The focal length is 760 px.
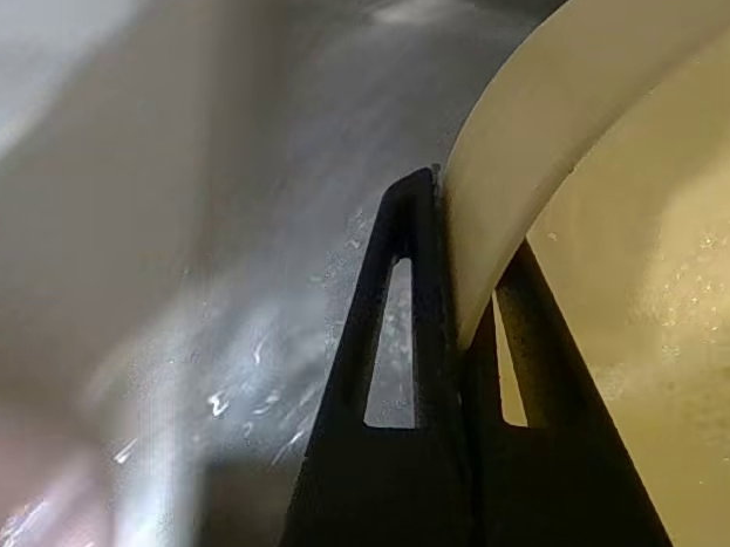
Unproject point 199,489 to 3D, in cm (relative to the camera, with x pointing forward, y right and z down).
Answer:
(30.9, -6.6, 8.6)

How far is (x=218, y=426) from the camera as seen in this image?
309 millimetres

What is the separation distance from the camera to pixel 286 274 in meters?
0.314

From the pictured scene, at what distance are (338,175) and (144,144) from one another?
0.260 feet

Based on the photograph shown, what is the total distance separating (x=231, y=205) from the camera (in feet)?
0.994

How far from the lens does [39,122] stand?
0.917ft

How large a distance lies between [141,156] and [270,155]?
0.166ft

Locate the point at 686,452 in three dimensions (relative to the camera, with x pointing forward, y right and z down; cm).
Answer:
(17.5, 7.3, 4.1)

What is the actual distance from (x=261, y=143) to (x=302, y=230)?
3.9 centimetres

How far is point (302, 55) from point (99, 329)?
136 mm

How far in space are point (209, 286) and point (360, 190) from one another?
0.247 ft

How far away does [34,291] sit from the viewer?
28.3 centimetres

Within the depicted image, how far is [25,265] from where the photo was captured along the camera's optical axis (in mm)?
282

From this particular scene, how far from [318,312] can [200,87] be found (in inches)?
4.05

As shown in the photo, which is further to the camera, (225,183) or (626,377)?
(225,183)

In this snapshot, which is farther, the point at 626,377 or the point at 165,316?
the point at 165,316

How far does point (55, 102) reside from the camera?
0.921 feet

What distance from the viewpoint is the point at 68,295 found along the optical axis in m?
0.287

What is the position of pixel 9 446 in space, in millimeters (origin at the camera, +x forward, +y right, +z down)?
(285, -131, 64)

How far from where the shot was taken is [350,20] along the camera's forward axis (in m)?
0.316

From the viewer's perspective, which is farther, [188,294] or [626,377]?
[188,294]
